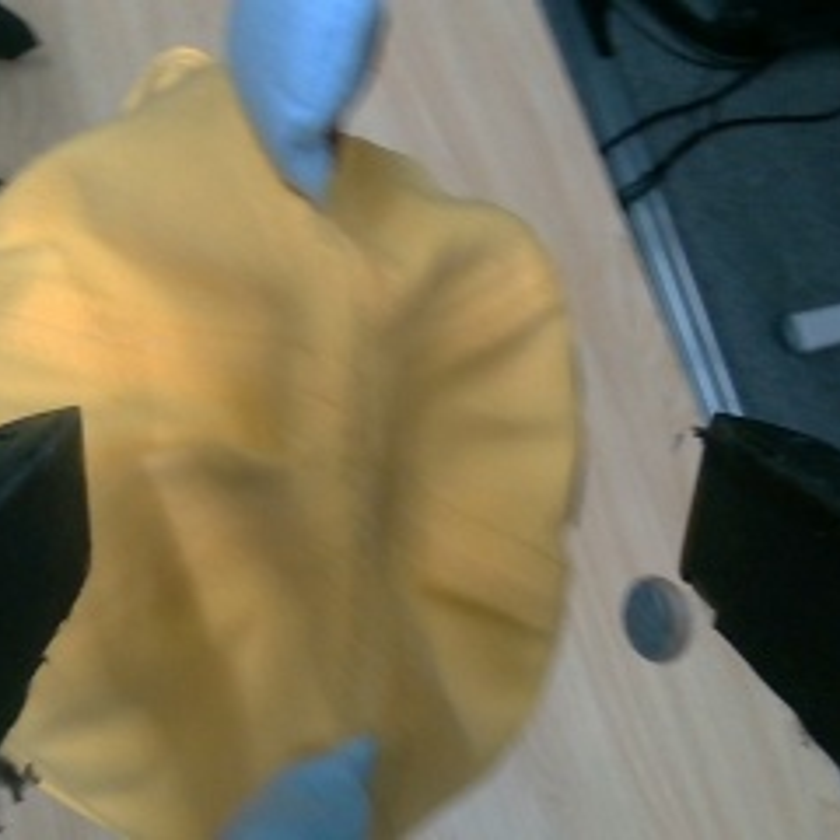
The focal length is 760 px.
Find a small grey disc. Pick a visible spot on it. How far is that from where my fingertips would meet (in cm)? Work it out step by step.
Where the fingertips would meet: at (370, 463), depth ≈ 11.2 cm
Small grey disc: at (659, 621), depth ≈ 44.8 cm
Forward = object depth - fingertip depth = 44.8 - 11.2 = 33.6 cm
Right of the fingertips ≈ 19.8 cm
Down from the fingertips ≈ 11.3 cm
Straight-line distance = sqrt(forward^2 + right^2 + down^2) = sqrt(33.6^2 + 19.8^2 + 11.3^2) = 40.6 cm
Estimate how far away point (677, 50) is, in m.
1.422
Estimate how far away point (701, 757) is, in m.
0.432
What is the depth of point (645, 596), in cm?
44.9
